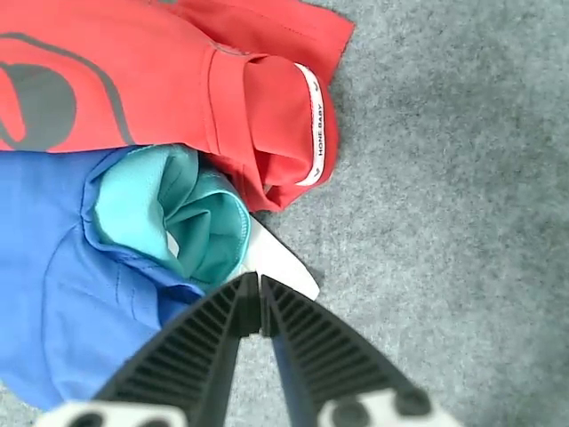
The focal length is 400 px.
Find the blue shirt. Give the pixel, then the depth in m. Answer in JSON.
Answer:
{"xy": [54, 294], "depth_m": 0.181}

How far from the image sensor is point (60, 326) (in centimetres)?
18.9

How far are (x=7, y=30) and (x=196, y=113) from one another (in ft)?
0.289

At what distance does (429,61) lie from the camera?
0.245 m

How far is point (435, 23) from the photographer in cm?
24.2

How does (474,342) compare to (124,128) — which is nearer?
(124,128)

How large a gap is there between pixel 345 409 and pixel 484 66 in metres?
0.234

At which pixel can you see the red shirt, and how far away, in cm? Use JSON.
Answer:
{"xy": [179, 80], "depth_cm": 17.2}

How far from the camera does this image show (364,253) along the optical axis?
0.259 meters

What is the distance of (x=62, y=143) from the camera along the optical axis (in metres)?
0.165

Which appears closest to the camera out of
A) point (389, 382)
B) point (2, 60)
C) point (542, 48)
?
point (389, 382)

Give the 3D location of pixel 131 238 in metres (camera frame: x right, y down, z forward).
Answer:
(-0.065, 0.010, 0.172)

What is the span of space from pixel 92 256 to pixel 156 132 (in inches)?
2.28

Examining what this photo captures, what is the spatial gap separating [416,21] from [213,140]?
155 millimetres

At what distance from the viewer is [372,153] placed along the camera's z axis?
0.829ft

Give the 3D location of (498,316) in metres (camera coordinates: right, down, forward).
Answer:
(0.134, 0.063, 0.250)

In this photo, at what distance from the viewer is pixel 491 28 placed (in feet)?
0.781

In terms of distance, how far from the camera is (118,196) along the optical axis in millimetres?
169

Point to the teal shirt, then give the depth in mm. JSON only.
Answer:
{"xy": [179, 221], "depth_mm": 219}

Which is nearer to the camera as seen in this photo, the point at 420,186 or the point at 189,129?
the point at 189,129
